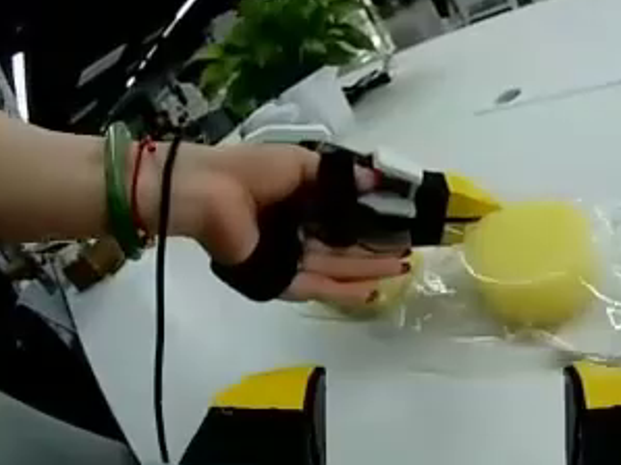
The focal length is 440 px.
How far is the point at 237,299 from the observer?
529 mm

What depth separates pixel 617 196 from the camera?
260 millimetres

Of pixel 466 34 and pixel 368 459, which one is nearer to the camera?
pixel 368 459

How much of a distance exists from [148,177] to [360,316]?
0.205m

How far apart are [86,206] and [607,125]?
1.390ft

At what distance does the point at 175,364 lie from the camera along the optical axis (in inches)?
19.65

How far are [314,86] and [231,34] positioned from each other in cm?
20.3

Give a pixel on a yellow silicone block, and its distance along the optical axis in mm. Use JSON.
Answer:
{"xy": [530, 258], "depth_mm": 226}

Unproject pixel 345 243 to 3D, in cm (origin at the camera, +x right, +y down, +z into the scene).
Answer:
(2.1, 0.7, 26.9)

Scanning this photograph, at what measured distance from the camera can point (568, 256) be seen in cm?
20.8

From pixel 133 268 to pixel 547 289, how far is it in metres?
1.025

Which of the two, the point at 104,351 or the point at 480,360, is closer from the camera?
the point at 480,360

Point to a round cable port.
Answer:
[507, 96]

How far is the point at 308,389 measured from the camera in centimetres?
10.1

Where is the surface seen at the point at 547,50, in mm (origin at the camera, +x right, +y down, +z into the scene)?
(362, -287, 573)

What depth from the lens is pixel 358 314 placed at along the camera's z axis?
1.177 ft

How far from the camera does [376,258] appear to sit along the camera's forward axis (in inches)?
10.68

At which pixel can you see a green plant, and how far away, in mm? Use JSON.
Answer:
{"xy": [285, 40], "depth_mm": 777}

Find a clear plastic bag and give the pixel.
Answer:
(603, 310)

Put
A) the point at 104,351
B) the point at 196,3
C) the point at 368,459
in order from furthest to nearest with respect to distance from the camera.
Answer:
the point at 196,3
the point at 104,351
the point at 368,459

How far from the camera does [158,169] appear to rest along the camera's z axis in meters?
0.230
